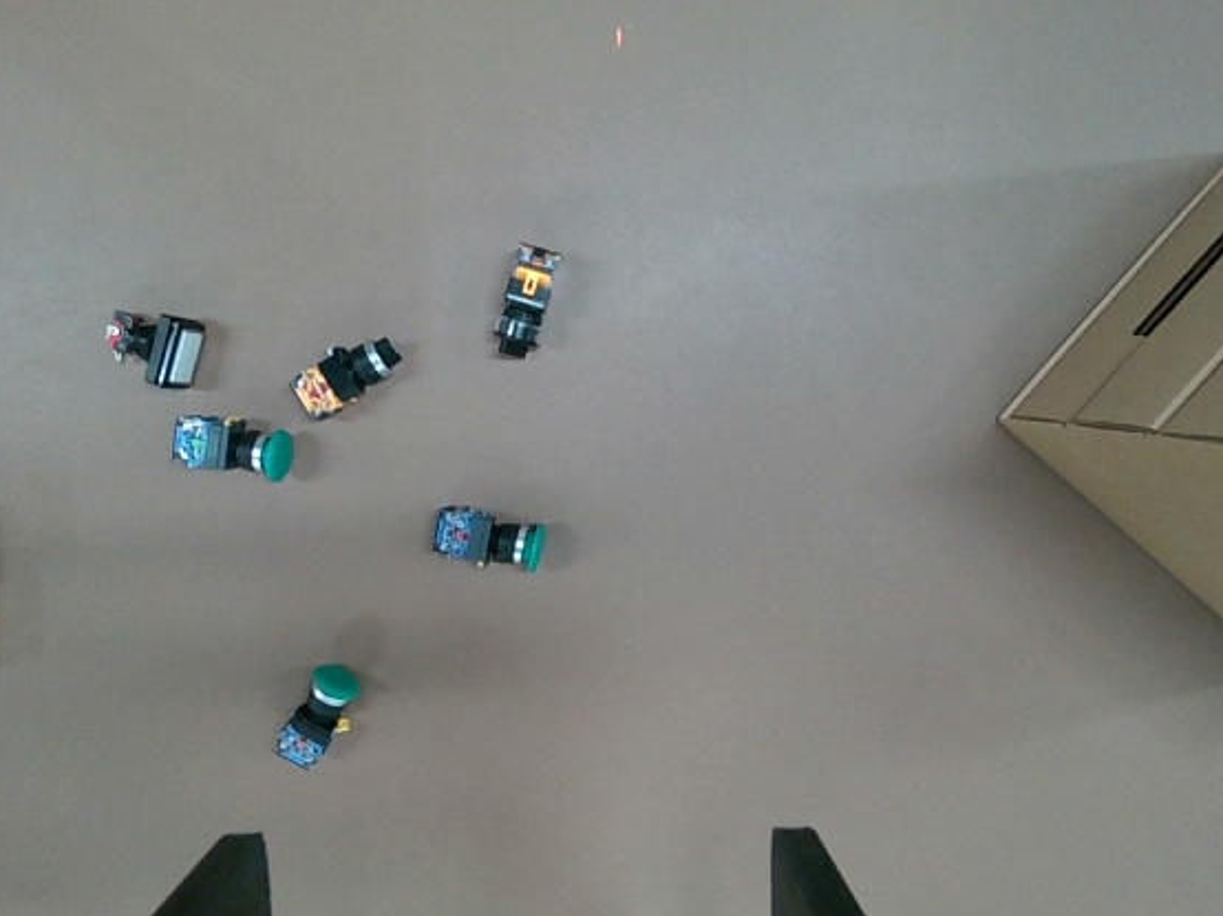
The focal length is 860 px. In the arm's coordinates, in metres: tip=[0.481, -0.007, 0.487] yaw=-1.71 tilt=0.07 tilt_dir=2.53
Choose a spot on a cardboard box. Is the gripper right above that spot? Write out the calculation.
Cardboard box: at (1193, 444)
Going straight down, the gripper lands at: (575, 498)
Offset right in the picture ≈ 0.322 m
Offset up in the picture ≈ 0.052 m
Picture right, in the arm's axes = (cos(yaw), sin(yaw)) = (cos(-1.71), sin(-1.71)) = (-0.139, -0.990)
Picture up, in the arm's axes = (-sin(yaw), cos(yaw)) = (0.990, -0.139)
Move = offset right × picture right + offset up × picture up = 0.322 × (-0.139, -0.990) + 0.052 × (0.990, -0.139) = (0.007, -0.326) m
New position = tip + move = (0.481, -0.007) + (0.007, -0.326) = (0.488, -0.333) m
Length of the move = √(0.007² + (-0.326)²) = 0.326 m
Lined up (within 0.02 m)? 0.326 ≥ 0.02, so no
